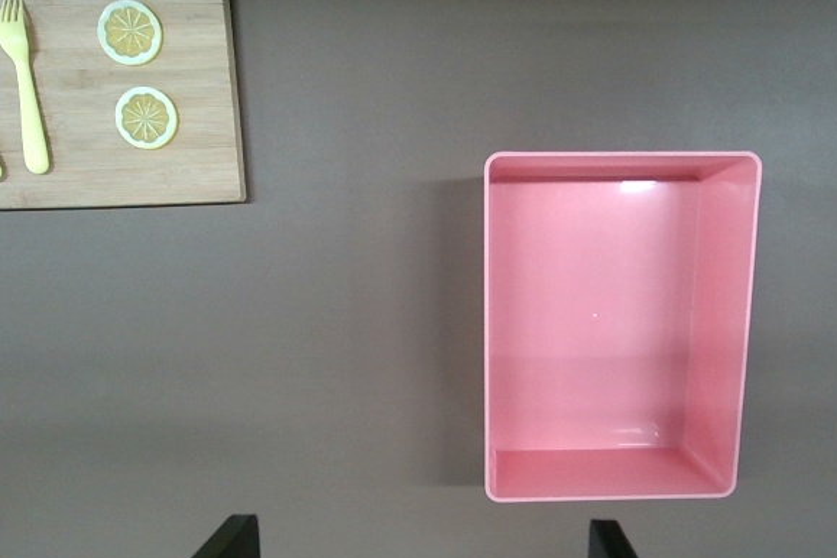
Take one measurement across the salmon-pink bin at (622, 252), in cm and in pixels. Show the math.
Physical span ~ 25.7 cm
Opposite edges: (484, 326), (748, 326)
Span in pixels = 748 - 484 = 264 px
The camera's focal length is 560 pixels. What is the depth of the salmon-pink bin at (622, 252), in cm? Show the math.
Distance = focal length * physical span / span in pixels = 560 * 25.7 / 264 = 54.5 cm
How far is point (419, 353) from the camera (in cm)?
61.0
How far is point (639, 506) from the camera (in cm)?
64.3
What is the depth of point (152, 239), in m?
0.58
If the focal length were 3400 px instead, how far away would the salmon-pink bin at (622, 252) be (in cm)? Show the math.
Distance = focal length * physical span / span in pixels = 3400 * 25.7 / 264 = 331.0 cm
